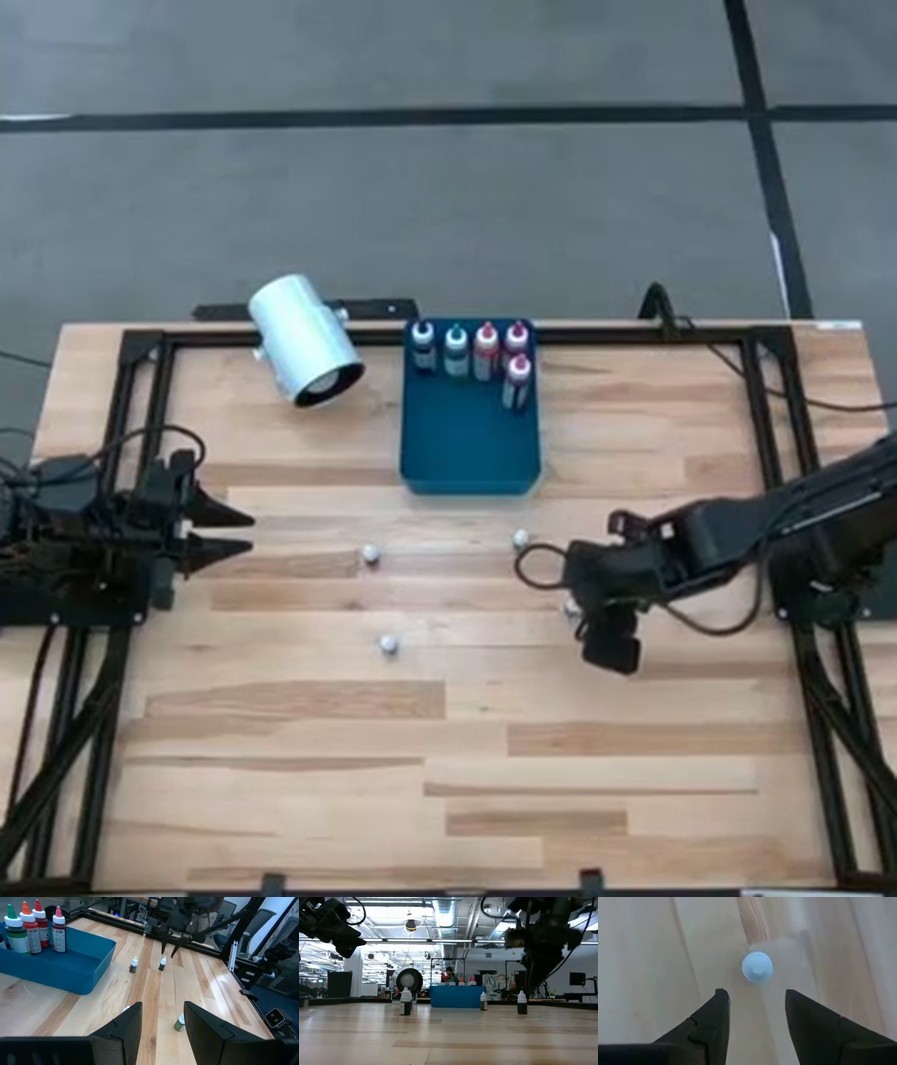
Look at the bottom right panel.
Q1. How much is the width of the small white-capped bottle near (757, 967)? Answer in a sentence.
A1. The span of the small white-capped bottle near (757, 967) from edge to edge is 20 millimeters.

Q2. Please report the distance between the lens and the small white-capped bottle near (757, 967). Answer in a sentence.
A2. As far as I can tell, the small white-capped bottle near (757, 967) is 136 millimeters from the camera.

